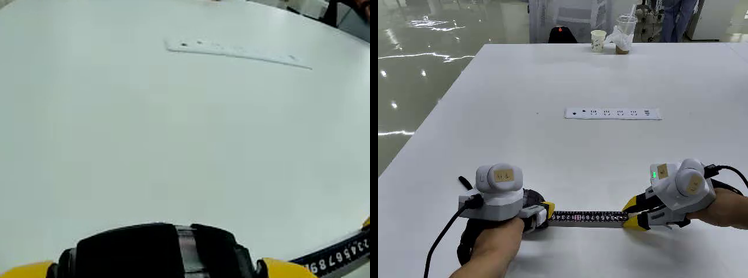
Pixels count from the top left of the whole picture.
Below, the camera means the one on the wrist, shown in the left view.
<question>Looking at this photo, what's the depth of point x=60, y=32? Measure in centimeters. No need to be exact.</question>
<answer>Around 41 centimeters</answer>
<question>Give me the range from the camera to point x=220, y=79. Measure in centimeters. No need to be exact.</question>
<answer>Around 35 centimeters</answer>
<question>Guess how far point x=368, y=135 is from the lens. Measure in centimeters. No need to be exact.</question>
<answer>Around 33 centimeters</answer>
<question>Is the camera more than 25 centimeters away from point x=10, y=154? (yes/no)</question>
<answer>No</answer>
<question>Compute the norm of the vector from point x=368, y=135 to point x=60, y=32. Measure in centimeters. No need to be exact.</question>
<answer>Around 57 centimeters</answer>
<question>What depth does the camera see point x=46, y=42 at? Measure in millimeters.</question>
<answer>Around 371 millimeters</answer>
